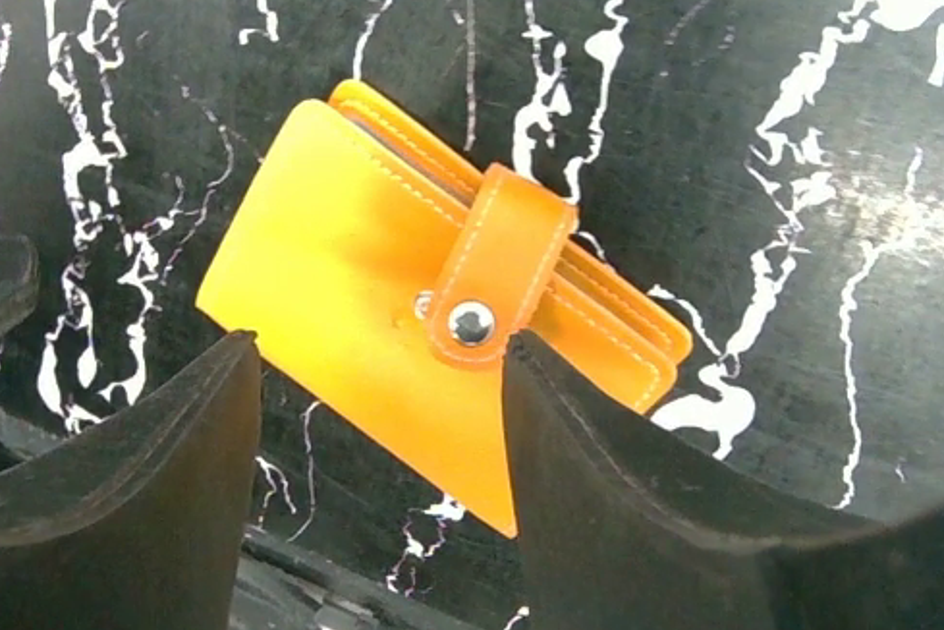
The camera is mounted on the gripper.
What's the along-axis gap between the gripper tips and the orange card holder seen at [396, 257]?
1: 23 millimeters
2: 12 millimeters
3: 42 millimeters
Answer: 3
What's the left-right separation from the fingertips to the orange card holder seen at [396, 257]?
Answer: Right: 4 millimeters.
